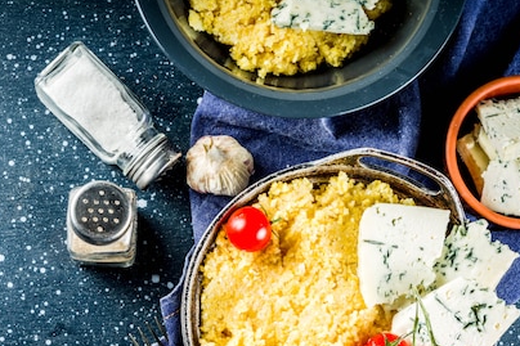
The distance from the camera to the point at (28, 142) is 74.9 cm.
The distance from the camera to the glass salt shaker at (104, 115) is 73.3 cm.
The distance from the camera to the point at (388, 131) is 71.3 cm.
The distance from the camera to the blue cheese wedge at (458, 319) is 63.9 cm.
